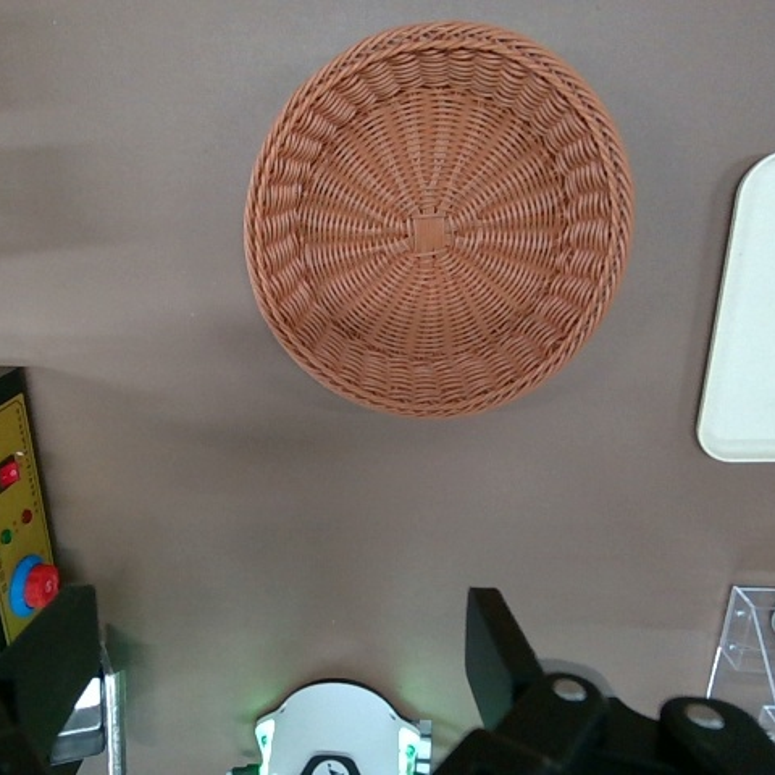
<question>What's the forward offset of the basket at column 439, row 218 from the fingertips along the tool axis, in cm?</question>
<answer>37.8</answer>
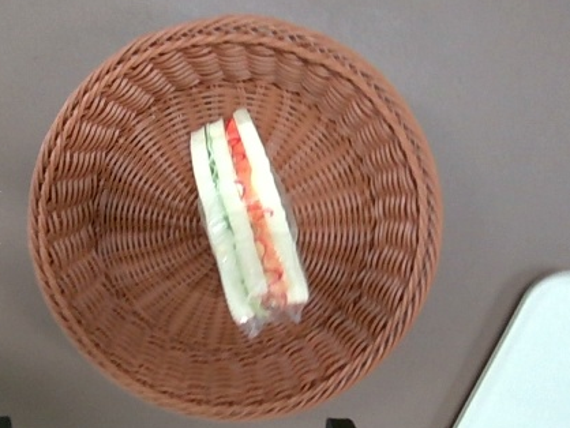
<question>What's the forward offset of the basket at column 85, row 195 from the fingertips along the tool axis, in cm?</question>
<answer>26.0</answer>
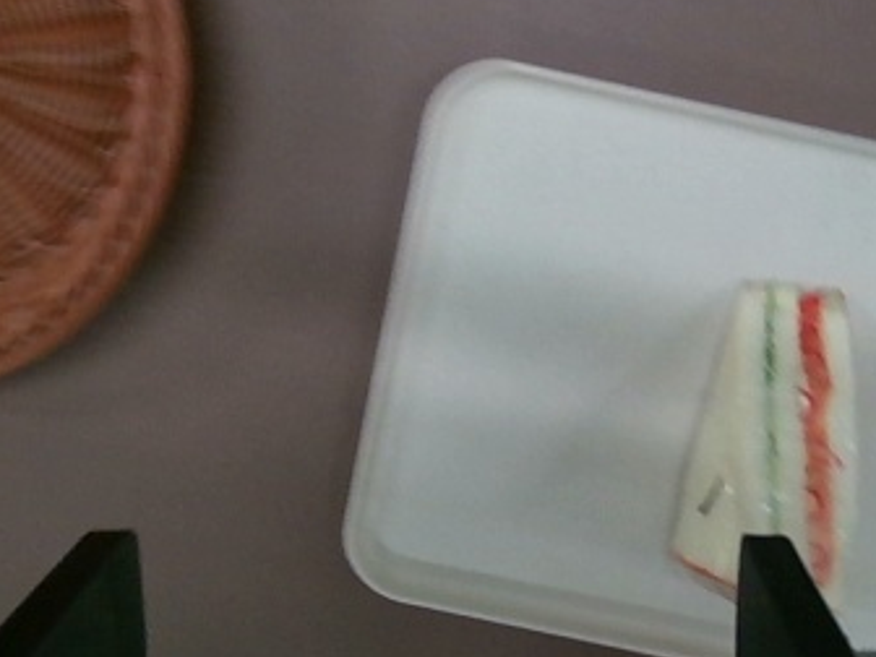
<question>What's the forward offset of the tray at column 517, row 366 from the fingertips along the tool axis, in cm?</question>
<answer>31.0</answer>
